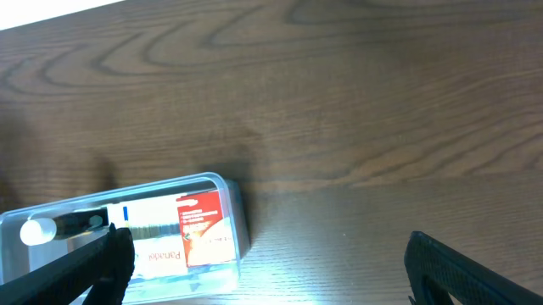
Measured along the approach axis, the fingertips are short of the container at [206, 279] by 177mm.
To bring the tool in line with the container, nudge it left.
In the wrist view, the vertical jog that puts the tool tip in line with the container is 222mm down.
